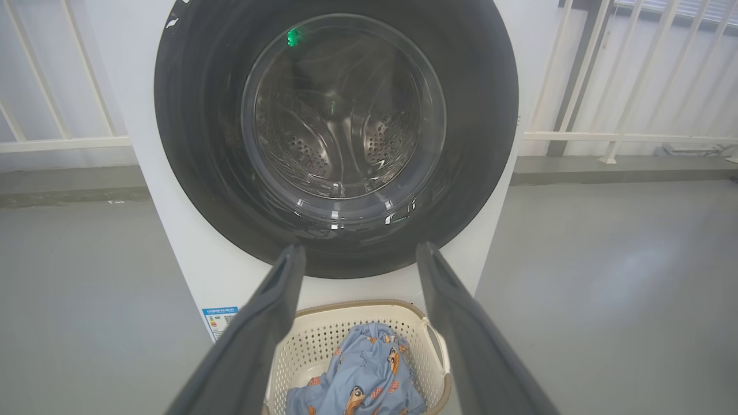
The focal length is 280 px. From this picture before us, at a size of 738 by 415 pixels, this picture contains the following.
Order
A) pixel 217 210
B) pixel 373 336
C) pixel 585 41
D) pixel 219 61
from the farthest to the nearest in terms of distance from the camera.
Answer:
pixel 585 41, pixel 373 336, pixel 217 210, pixel 219 61

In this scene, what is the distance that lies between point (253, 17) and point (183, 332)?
0.654 metres

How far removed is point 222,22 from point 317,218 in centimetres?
29.6

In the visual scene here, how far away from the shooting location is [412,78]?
409 millimetres

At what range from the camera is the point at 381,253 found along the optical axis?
0.490m

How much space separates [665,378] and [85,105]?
191.2cm

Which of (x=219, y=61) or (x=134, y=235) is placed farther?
(x=134, y=235)

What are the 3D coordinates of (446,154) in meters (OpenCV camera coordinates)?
(0.120, -0.073, 0.441)

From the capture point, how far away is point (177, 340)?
23.96 inches

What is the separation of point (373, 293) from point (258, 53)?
459 millimetres

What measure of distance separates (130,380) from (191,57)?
610 mm

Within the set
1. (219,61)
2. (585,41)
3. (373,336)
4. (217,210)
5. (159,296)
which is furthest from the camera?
(585,41)

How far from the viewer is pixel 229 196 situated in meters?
0.407

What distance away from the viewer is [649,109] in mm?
1361

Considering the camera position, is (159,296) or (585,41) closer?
(159,296)

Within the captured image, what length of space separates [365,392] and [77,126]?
1437 mm

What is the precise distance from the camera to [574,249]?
3.076 feet

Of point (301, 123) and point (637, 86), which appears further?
point (637, 86)

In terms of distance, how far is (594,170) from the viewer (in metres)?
1.398

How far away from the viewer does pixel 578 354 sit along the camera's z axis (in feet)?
1.987

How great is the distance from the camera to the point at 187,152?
363mm

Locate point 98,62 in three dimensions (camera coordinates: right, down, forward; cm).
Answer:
(-95.2, -49.3, 95.5)

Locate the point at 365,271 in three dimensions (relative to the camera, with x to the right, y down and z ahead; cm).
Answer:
(-0.5, 12.2, 50.1)
